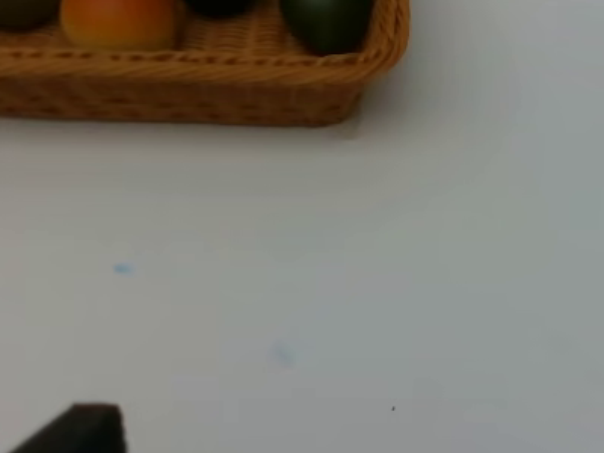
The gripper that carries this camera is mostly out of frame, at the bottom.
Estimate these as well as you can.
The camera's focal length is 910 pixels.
The orange basket at <239, 70> is on the left or the right of the end effector? Reply in plain English.

Pretty sure it's left.

How far away from the viewer does the orange basket at <239, 70> sit? Reply in plain English.

Depth: 48.5 centimetres.

